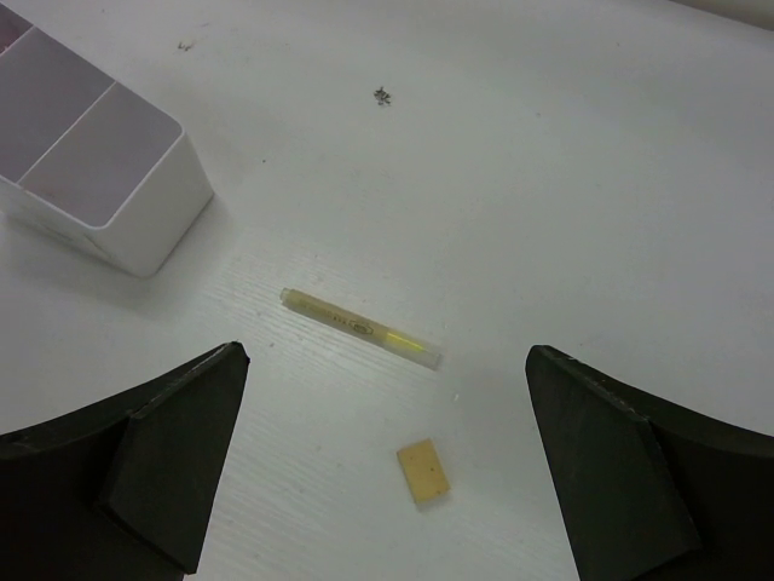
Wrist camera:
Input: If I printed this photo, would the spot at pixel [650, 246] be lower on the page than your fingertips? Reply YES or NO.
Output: NO
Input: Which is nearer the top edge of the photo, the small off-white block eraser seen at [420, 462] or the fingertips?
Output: the fingertips
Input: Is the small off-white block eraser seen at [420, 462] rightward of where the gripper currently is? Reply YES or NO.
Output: YES
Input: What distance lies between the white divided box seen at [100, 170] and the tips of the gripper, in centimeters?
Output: 27.4
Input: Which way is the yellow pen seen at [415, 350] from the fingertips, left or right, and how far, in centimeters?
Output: right 2.2
